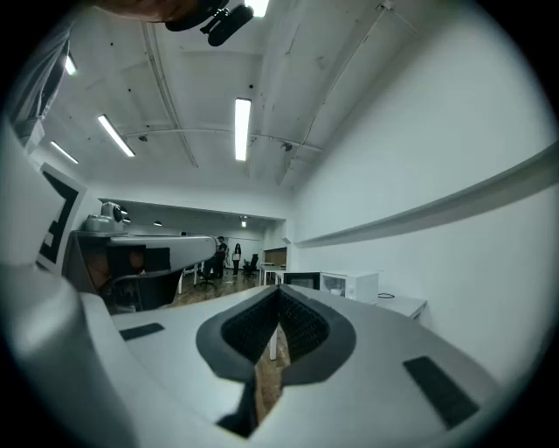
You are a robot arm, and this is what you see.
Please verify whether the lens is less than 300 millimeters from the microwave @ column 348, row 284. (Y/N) N
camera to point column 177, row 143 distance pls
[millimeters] Point column 177, row 143 sits about 2112 millimeters away.
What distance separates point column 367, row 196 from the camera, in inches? 44.7 inches.
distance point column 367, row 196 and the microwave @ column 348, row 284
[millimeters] Somewhere around 868 millimeters.
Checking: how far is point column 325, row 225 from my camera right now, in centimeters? The camera is 183.6 centimeters from point column 325, row 225.
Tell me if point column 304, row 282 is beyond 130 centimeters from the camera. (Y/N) N
